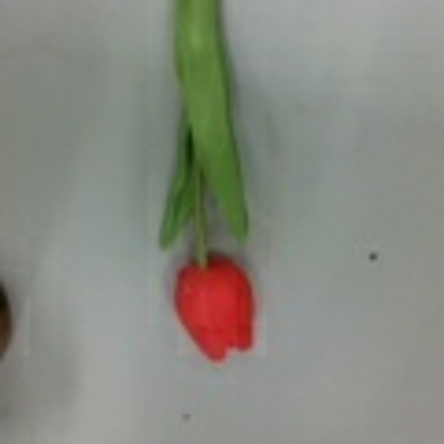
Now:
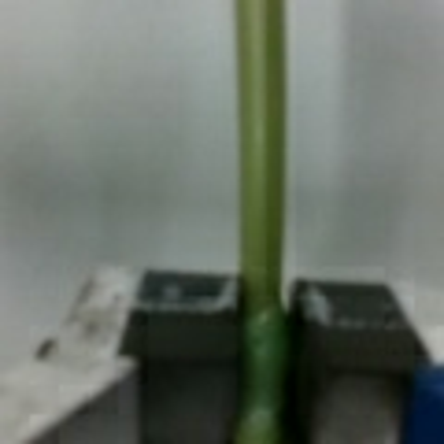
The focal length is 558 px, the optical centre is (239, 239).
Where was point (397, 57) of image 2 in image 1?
out of view
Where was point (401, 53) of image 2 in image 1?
out of view
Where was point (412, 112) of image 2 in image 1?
out of view
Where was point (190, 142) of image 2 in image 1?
out of view
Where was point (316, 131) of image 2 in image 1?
out of view
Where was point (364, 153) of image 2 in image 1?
out of view
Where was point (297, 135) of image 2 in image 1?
out of view
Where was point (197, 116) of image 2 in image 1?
out of view
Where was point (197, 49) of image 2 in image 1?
out of view
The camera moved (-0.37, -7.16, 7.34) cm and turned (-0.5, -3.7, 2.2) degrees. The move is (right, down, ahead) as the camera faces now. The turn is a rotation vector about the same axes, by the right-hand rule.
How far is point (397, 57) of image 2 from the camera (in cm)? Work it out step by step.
In image 1: out of view, so can't triangulate
Estimated depth ≈ 12.4 cm
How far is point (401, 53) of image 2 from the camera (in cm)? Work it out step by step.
In image 1: out of view, so can't triangulate
Estimated depth ≈ 12.4 cm
